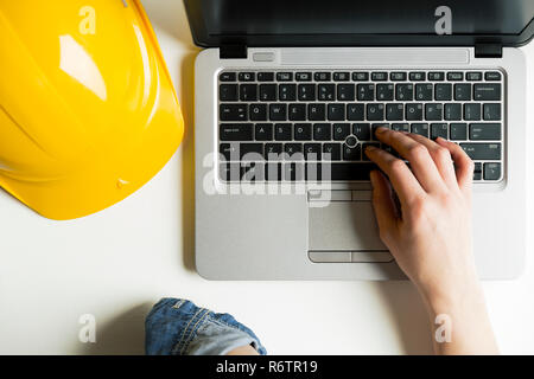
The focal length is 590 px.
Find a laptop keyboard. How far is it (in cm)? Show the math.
Position in the image: (349, 120)
Edges: (218, 127), (503, 113)
Size in the image = sqrt((503 - 218)**2 + (127 - 113)**2) = 285 px
True size ~ 28.3 cm
Distance from the camera = focal length * true size / size in the image = 590 * 28.3 / 285 = 58.6 cm
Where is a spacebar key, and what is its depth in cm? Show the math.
Position in the image: (348, 171)
Edges: (323, 172), (376, 167)
Size in the image = sqrt((376 - 323)**2 + (172 - 167)**2) = 53 px
True size ~ 5.3 cm
Distance from the camera = focal length * true size / size in the image = 590 * 5.3 / 53 = 59.0 cm
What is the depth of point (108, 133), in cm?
55.0
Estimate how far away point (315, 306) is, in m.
0.61
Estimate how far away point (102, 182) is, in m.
0.58
